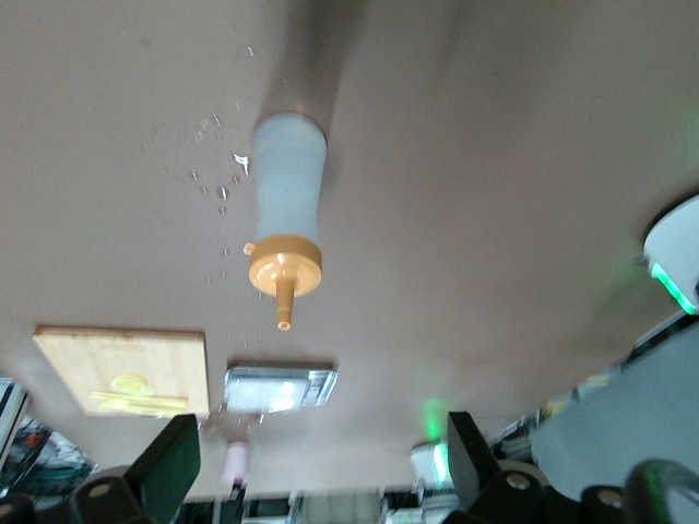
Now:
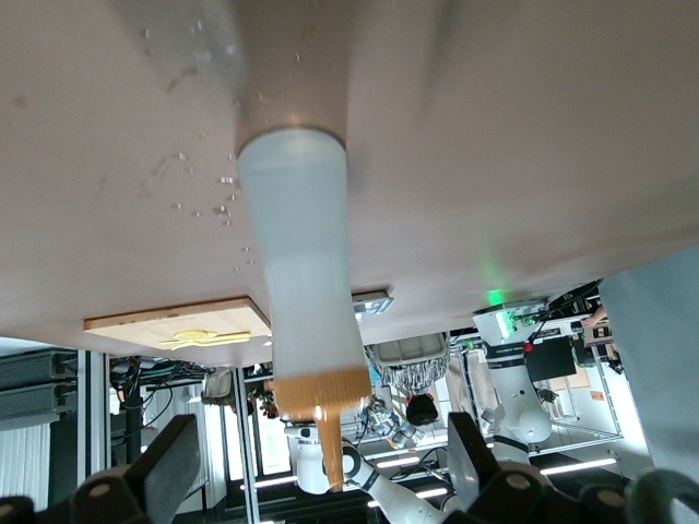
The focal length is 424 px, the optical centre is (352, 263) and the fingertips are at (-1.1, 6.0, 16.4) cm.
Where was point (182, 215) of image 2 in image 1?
[192, 188]
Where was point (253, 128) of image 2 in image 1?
[272, 108]
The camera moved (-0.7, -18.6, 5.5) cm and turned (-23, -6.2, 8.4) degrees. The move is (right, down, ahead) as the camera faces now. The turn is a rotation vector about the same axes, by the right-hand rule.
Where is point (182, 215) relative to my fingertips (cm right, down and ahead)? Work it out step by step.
In image 1: (192, 188)
Lens distortion: small
With the camera's turn undone = (192, 188) rotated by (23, 6.2, -8.4) degrees = (199, 21)
Disparity in y = 21 − 215 = -194 px
Pixels from centre = 21 − 263 = -242 px
Depth = (focal length × move down − pixels from centre × move ahead) ÷ disparity = (424 × (-18.6) − (-242) × 5.5) ÷ (-194) = (-7886.4 − (-1331)) ÷ (-194) = -6555.4 ÷ (-194) = 33.8 cm
Right of the camera = (x − centre x) × depth ÷ focal length = (182 − 352) × 33.8 ÷ 424 = -13.6 cm
Down from the camera = (y − centre y) × depth ÷ focal length = (215 − 263) × 33.8 ÷ 424 = -3.8 cm
From the fingertips = (right, down, depth) − fingertips = (-13.6, -3.8, 33.8) − (-1.1, 6.0, 16.4) = (-12.5, -9.8, 17.4) cm
Is that point where the fingertips would close? no
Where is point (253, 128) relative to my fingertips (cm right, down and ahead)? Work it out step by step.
In image 1: (272, 108)
Lens distortion: small
With the camera's turn undone = (272, 108) rotated by (23, 6.2, -8.4) degrees = (262, -111)
Disparity in y = -111 − 128 = -239 px
Pixels from centre = -111 − 263 = -374 px
Depth = (focal length × move down − pixels from centre × move ahead) ÷ disparity = (424 × (-18.6) − (-374) × 5.5) ÷ (-239) = (-7886.4 − (-2057)) ÷ (-239) = -5829.4 ÷ (-239) = 24.4 cm
Right of the camera = (x − centre x) × depth ÷ focal length = (253 − 352) × 24.4 ÷ 424 = -5.7 cm
Down from the camera = (y − centre y) × depth ÷ focal length = (128 − 263) × 24.4 ÷ 424 = -7.8 cm
From the fingertips = (right, down, depth) − fingertips = (-5.7, -7.8, 24.4) − (-1.1, 6.0, 16.4) = (-4.6, -13.8, 8.0) cm
Is that point where the fingertips would close? no
